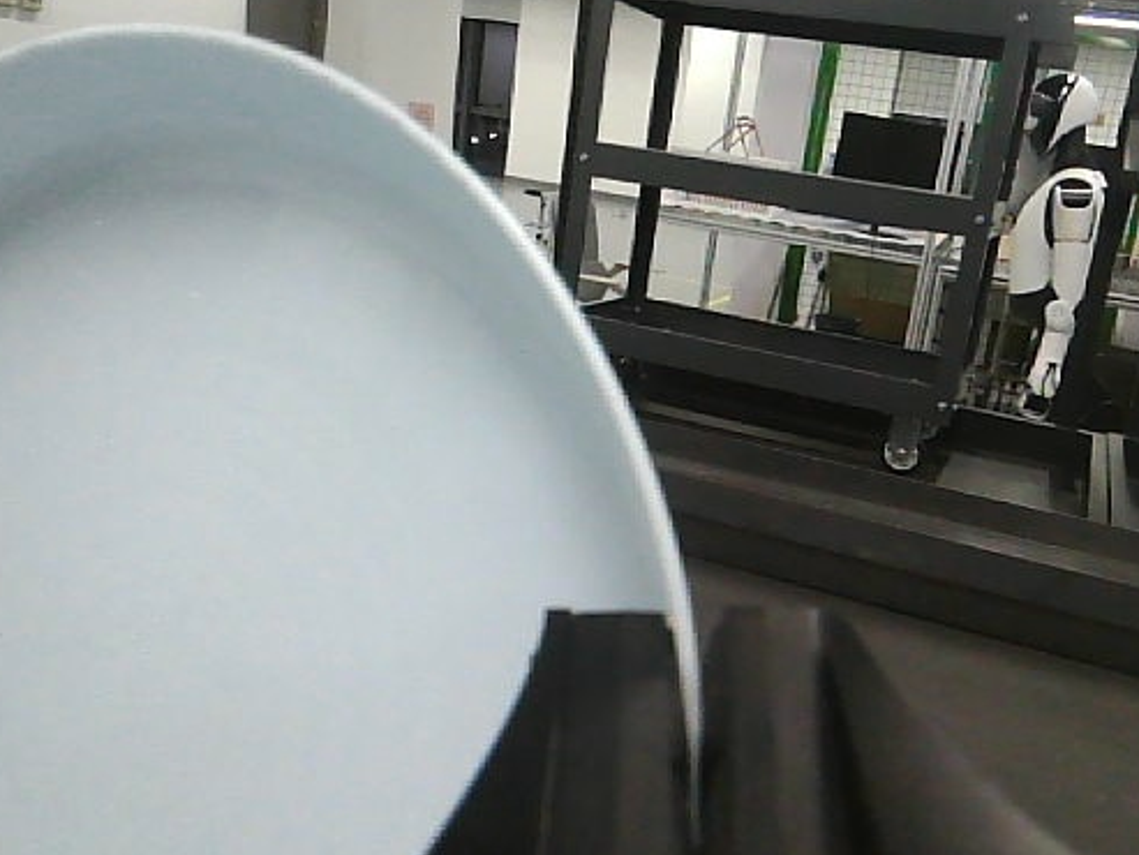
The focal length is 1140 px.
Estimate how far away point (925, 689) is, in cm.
91.5
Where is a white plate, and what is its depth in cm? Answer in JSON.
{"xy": [250, 551], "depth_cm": 16.3}
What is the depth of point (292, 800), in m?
0.16
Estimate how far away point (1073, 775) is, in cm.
82.1
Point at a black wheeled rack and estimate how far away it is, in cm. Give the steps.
Location: (802, 192)
Endpoints: (571, 117), (991, 237)
Apparent size = √((991 − 571)² + (237 − 117)²) = 437 px
Actual size ≈ 72.7 cm
Distance from the camera = focal length × actual size ÷ apparent size = 1140 × 72.7 ÷ 437 = 189.7 cm
